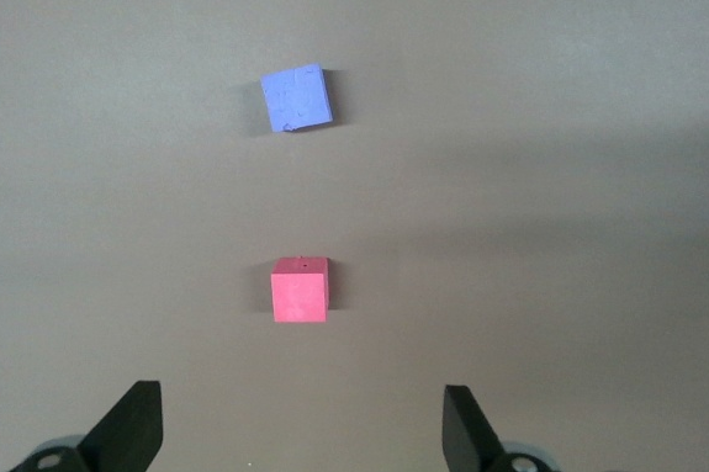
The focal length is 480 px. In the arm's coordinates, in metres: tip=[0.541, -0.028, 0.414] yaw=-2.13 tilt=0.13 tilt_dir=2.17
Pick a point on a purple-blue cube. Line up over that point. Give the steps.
Purple-blue cube: pixel (297, 96)
Spot straight below the gripper: (342, 213)
Error right in the picture ≈ -0.042 m
Error up in the picture ≈ 0.132 m
Picture right, in the arm's axes = (cos(yaw), sin(yaw)) = (cos(-2.13), sin(-2.13)) = (-0.531, -0.848)
Picture up, in the arm's axes = (-sin(yaw), cos(yaw)) = (0.848, -0.531)
Move = error right × picture right + error up × picture up = -0.042 × (-0.531, -0.848) + 0.132 × (0.848, -0.531) = (0.134, -0.034) m
Target = tip + move = (0.541, -0.028) + (0.134, -0.034) = (0.675, -0.062) m
Length of the move = √(0.134² + (-0.034)²) = 0.138 m
Lined up to begin with (within 0.02 m)? 0.138 ≥ 0.02, so no
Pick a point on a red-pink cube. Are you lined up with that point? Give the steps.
Red-pink cube: pixel (300, 290)
Spot straight below the gripper: (342, 213)
Error right in the picture ≈ -0.047 m
Error up in the picture ≈ -0.079 m
Picture right, in the arm's axes = (cos(yaw), sin(yaw)) = (cos(-2.13), sin(-2.13)) = (-0.531, -0.848)
Picture up, in the arm's axes = (-sin(yaw), cos(yaw)) = (0.848, -0.531)
Move = error right × picture right + error up × picture up = -0.047 × (-0.531, -0.848) + (-0.079) × (0.848, -0.531) = (-0.042, 0.082) m
Target = tip + move = (0.541, -0.028) + (-0.042, 0.082) = (0.499, 0.054) m
Length of the move = √((-0.042)² + 0.082²) = 0.092 m
Lined up (within 0.02 m)? 0.092 ≥ 0.02, so no
